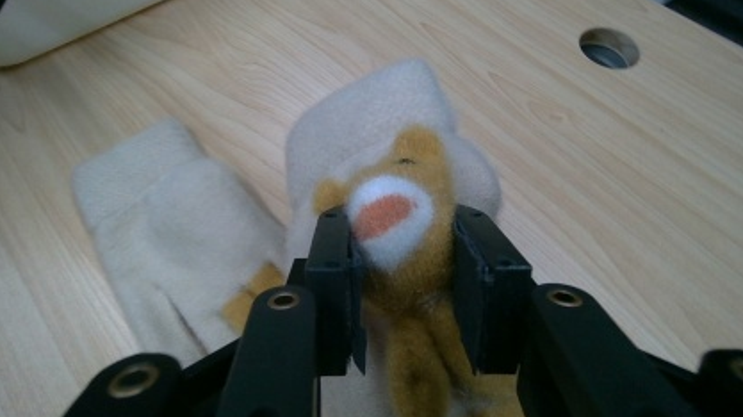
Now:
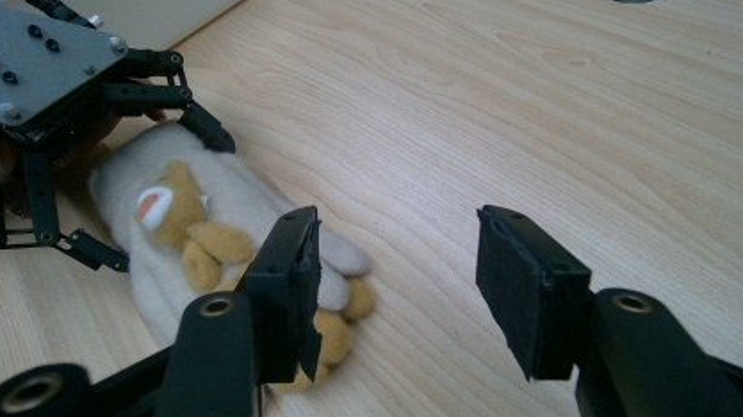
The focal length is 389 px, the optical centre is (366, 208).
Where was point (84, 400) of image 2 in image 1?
on the gripper
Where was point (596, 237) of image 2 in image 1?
hidden
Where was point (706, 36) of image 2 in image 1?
[661, 114]
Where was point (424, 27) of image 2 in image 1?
[420, 49]
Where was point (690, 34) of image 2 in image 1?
[649, 110]
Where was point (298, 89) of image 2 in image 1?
[287, 92]
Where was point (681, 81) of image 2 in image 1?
[638, 153]
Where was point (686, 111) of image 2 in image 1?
[639, 182]
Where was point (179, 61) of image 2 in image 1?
moved
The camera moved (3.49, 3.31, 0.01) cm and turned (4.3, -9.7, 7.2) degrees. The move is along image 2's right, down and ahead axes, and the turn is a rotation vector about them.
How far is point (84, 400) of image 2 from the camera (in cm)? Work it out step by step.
Same point in image 1: it moves with the camera, so can't triangulate
Depth by eye ≈ 5.3 cm
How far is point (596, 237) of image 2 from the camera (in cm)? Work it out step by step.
Same point in image 1: hidden, so can't triangulate
Depth by eye ≈ 20.1 cm
